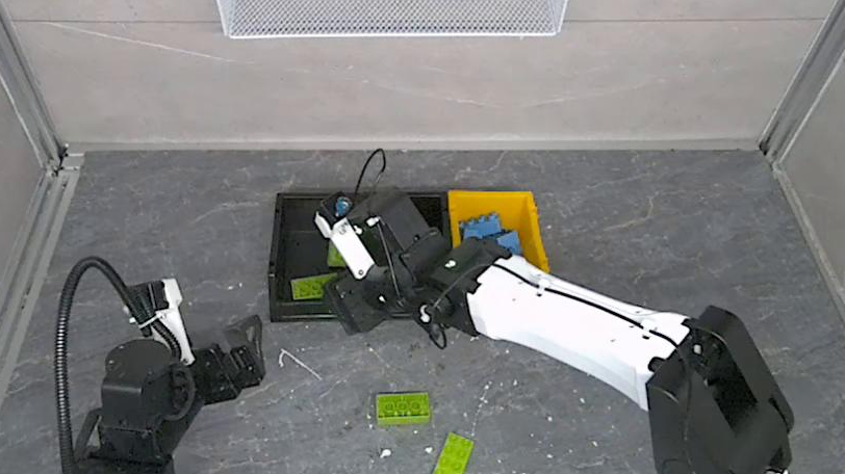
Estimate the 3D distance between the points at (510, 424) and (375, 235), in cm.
35.6
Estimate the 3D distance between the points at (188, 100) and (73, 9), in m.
0.21
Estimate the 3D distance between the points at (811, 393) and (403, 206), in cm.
62.6
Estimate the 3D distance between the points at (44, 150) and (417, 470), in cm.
79.3
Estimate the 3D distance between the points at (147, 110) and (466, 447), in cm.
71.8
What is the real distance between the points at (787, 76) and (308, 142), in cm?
76.0
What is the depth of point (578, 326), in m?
0.58
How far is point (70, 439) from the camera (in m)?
0.62
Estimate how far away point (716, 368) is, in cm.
57.8
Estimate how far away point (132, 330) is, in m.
1.02
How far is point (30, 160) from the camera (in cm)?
122.9
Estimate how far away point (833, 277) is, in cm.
113.6
